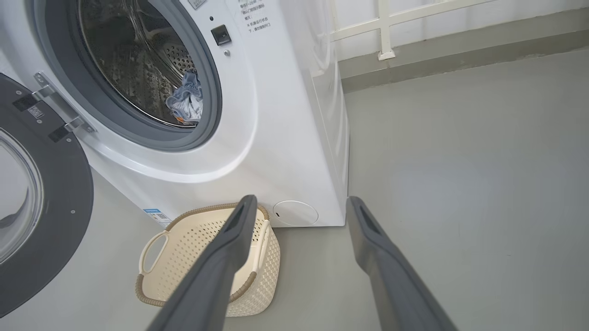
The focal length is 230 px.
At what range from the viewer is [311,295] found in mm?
453

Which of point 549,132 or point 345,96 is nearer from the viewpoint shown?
point 549,132

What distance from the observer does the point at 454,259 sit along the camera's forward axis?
42.3cm

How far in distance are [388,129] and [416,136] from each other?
0.10 metres

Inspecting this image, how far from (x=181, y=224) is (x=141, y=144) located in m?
0.21

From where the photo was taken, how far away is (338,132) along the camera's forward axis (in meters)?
0.55

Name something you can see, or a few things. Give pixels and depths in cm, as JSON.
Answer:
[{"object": "large round door", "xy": [60, 198], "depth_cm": 41.6}]

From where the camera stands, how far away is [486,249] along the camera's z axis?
1.369 feet

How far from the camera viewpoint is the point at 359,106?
0.98 meters

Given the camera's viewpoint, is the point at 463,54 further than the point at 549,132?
Yes

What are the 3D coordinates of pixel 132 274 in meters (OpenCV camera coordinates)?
(-0.476, 0.325, 0.654)

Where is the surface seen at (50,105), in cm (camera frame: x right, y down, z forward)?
(-45.9, -11.2, 40.7)

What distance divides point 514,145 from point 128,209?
131.8 centimetres

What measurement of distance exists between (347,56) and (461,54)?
484mm

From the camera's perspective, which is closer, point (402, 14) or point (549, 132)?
point (549, 132)

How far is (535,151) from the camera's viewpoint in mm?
540

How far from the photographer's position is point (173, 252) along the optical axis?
54.0 cm

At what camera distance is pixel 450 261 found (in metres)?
0.42
